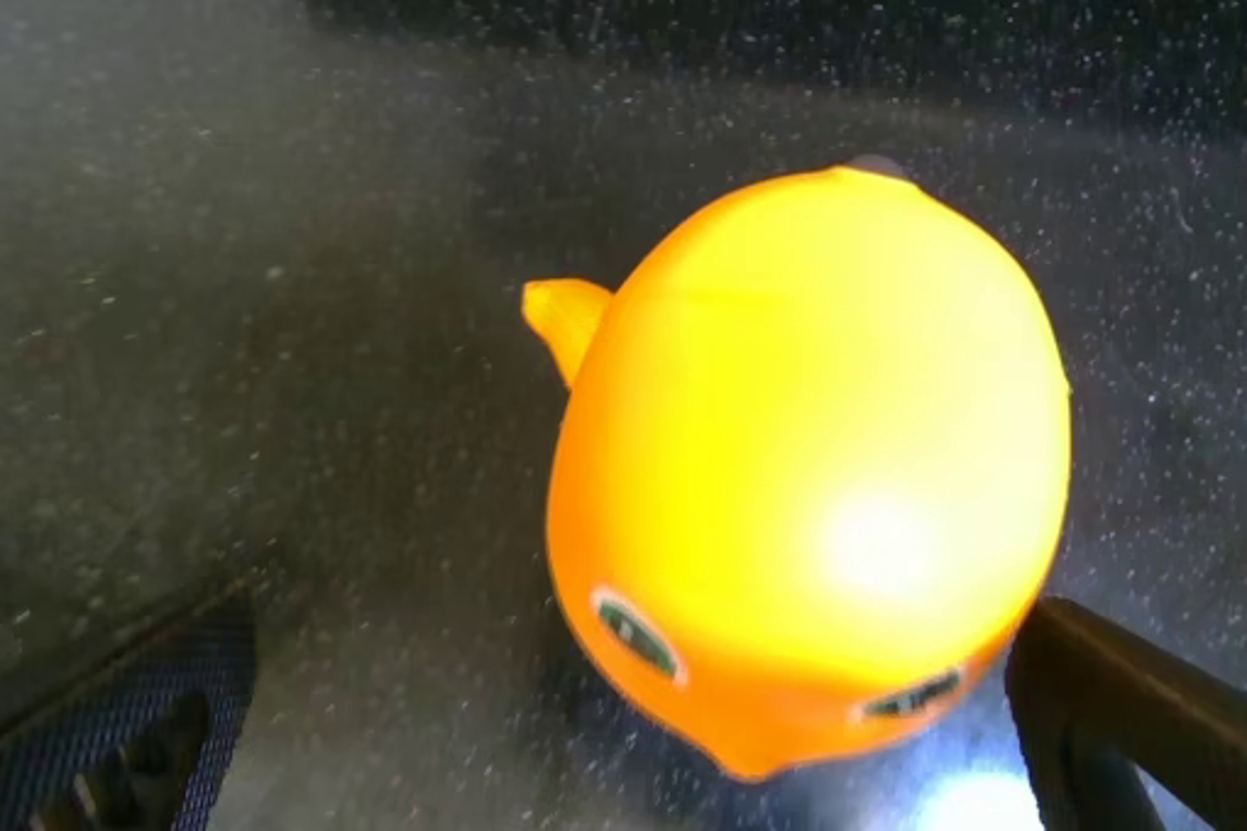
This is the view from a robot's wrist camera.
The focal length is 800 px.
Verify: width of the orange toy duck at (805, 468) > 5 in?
No
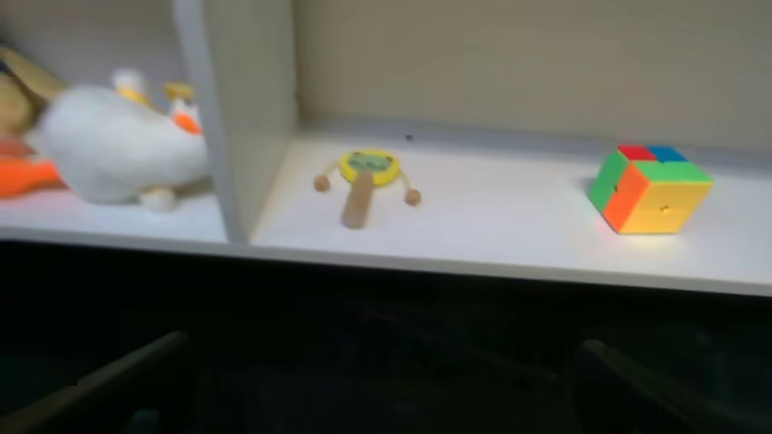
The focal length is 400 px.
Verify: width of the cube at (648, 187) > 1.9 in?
Yes
